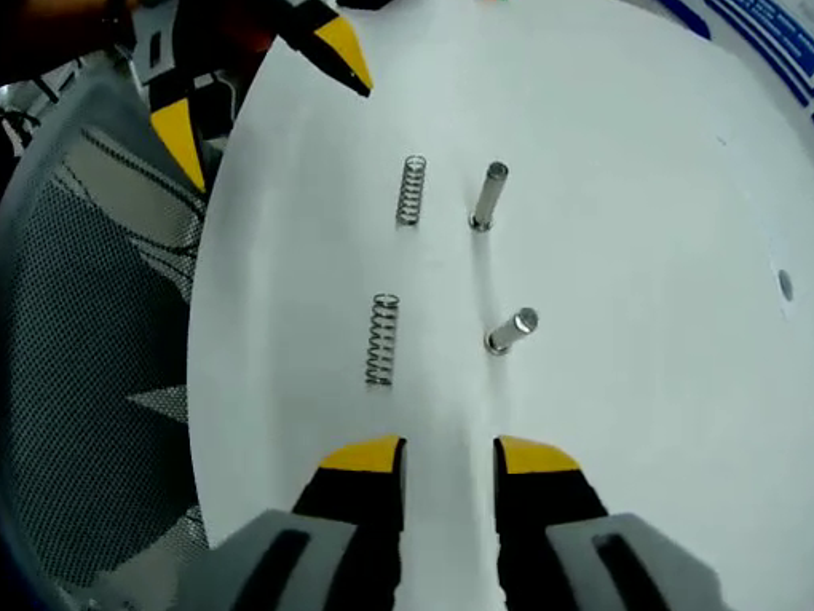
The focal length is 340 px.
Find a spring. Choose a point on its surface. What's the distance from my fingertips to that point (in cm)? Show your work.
Where the fingertips would meet: at (461, 435), depth: about 12.5 cm
Spring: at (387, 302), depth: about 20.1 cm
Forward = object depth - fingertip depth = 20.1 - 12.5 = 7.6 cm
Right of the fingertips: about -4.3 cm
Down from the fingertips: about -4.9 cm
Straight-line distance = sqrt(forward^2 + right^2 + down^2) = sqrt(7.6^2 + (-4.3)^2 + (-4.9)^2) = 10.0 cm
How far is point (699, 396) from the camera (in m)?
0.199
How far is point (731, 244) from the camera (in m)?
0.257
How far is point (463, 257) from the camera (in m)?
0.217
